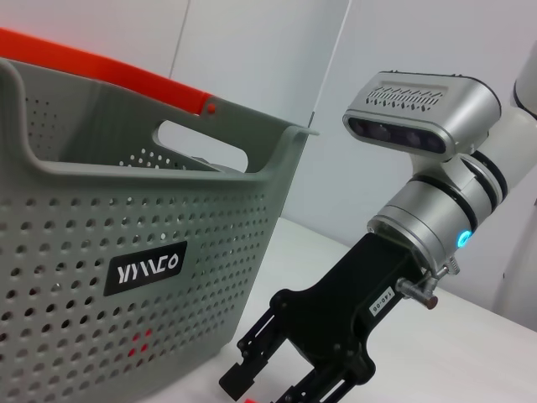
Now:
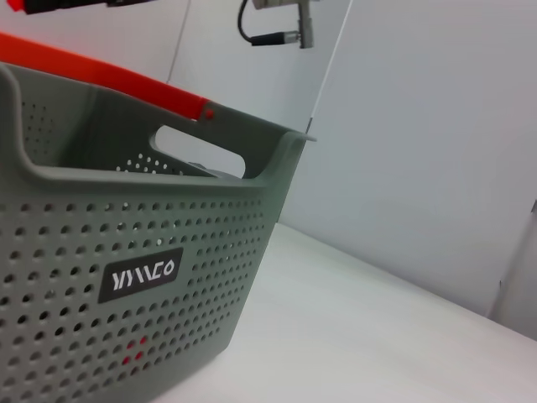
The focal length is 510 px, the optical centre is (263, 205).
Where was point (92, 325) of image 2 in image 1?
[98, 317]
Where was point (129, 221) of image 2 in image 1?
[133, 215]
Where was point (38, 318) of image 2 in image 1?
[44, 311]
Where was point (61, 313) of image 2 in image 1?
[68, 306]
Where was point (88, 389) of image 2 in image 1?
[95, 380]
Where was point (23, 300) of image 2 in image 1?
[29, 293]
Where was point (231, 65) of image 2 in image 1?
[233, 60]
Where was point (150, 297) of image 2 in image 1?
[155, 290]
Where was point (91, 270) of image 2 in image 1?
[96, 264]
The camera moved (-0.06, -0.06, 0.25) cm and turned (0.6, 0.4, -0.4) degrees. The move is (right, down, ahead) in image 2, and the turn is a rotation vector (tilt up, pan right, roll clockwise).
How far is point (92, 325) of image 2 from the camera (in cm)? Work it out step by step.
Match in image 1: (98, 317)
Lens distortion: small
Corrected for the turn = (98, 317) rotated by (-0.6, -0.4, 0.4) degrees = (93, 322)
Disparity in y = 322 − 325 = -3 px, too small to triangulate
Estimated depth ≈ 25.5 cm
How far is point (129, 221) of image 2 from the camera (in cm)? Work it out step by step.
Match in image 1: (133, 215)
Lens distortion: small
Corrected for the turn = (133, 215) rotated by (-0.6, -0.4, 0.4) degrees = (129, 219)
Disparity in y = 219 − 221 = -2 px, too small to triangulate
Estimated depth ≈ 24.9 cm
